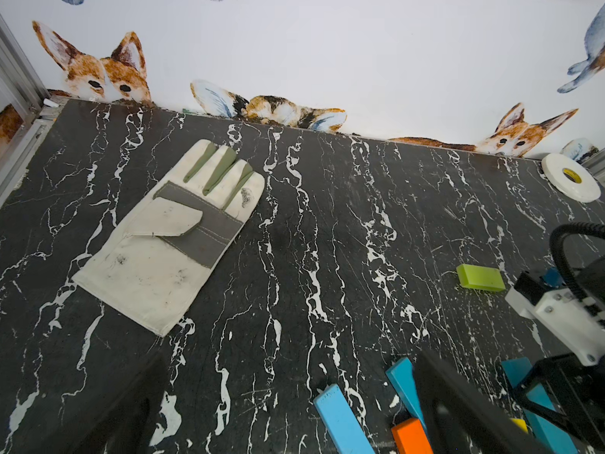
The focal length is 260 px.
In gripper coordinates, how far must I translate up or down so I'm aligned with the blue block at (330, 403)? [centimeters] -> Down by 18.7 cm.
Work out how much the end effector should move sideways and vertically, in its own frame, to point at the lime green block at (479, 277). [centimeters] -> Right by 27.5 cm, then down by 15.3 cm.
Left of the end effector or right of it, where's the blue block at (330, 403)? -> Right.
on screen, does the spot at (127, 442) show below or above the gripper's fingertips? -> Below.
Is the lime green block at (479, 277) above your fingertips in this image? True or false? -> True.
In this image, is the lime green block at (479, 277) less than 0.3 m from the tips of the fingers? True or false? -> False.
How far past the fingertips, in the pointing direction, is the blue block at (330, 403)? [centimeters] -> About 9.1 cm.
